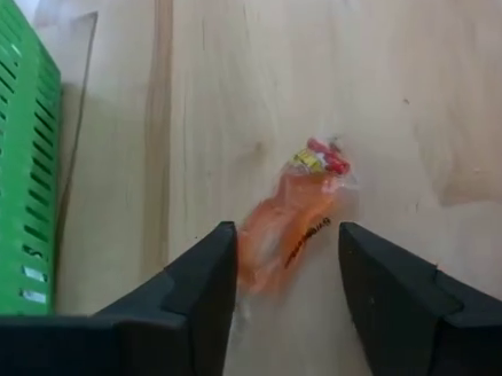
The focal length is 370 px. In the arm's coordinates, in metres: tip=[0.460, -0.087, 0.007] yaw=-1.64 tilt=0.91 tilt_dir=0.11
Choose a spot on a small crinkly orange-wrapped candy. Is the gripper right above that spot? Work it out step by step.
Small crinkly orange-wrapped candy: at (289, 212)
Where the gripper would land: (291, 241)
Offset right in the picture ≈ 0.000 m
Offset up in the picture ≈ 0.009 m
Picture right, in the arm's axes = (cos(yaw), sin(yaw)) = (cos(-1.64), sin(-1.64)) = (-0.069, -0.998)
Picture up, in the arm's axes = (-sin(yaw), cos(yaw)) = (0.998, -0.069)
Move = offset right × picture right + offset up × picture up = 0.000 × (-0.069, -0.998) + 0.009 × (0.998, -0.069) = (0.009, -0.001) m
Goal = tip + move = (0.460, -0.087) + (0.009, -0.001) = (0.469, -0.088) m
Distance to move = √(0.009² + (-0.001)²) = 0.009 m
Lined up (within 0.02 m)? 0.009 < 0.02, so yes
